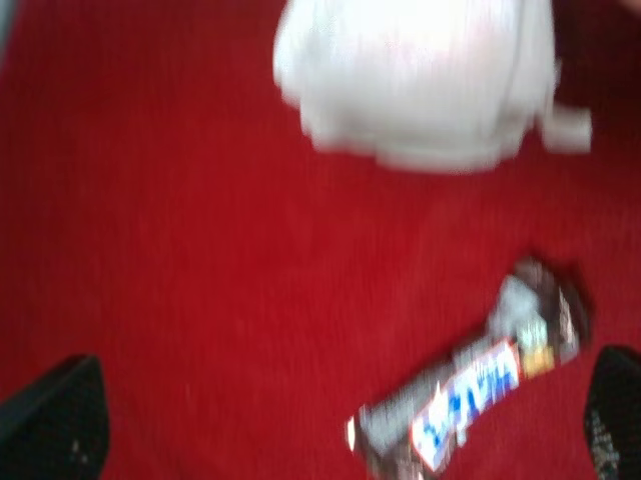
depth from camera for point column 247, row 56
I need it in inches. 10.7
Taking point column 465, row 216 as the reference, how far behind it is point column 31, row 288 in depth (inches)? 1.6
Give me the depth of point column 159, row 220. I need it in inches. 11.1
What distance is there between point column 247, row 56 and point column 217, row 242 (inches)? 3.3
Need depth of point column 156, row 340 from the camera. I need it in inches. 11.3
